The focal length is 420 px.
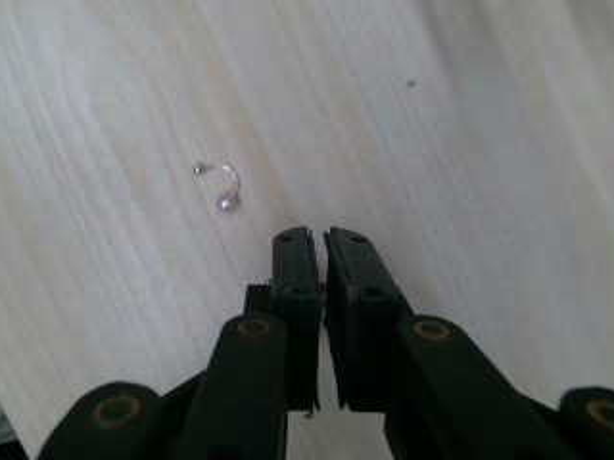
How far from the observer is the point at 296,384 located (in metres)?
0.076

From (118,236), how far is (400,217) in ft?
0.268

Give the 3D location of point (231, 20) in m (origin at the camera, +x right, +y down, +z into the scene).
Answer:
(-0.021, -0.058, 0.114)

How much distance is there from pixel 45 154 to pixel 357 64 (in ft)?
0.302

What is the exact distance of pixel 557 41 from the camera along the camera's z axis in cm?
12.1

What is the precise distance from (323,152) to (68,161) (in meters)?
0.073

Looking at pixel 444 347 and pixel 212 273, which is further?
pixel 212 273

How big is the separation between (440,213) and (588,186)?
43 millimetres

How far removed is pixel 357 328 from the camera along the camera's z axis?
2.91 inches

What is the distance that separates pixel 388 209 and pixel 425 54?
0.146 ft

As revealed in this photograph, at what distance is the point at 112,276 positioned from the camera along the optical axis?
118mm

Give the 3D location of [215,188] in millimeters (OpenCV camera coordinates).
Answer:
(-26, -12, 118)

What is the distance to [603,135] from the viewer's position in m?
0.125

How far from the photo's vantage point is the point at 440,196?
123 millimetres

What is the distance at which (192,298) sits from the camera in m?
0.120

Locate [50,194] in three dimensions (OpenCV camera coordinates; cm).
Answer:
(-7.4, -1.0, 11.4)

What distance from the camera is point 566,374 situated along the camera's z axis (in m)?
0.131

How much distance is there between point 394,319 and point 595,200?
0.090 meters

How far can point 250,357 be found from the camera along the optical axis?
6.2 centimetres

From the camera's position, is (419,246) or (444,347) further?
(419,246)
